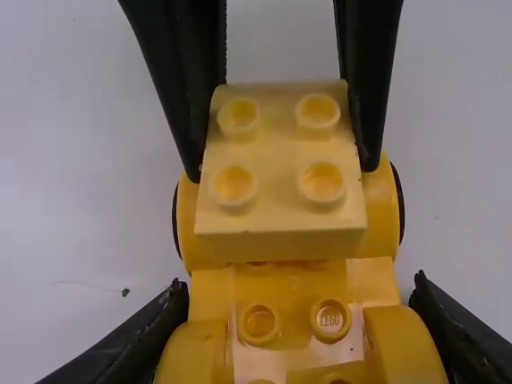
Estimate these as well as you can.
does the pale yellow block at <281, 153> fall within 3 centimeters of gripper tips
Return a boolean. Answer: false
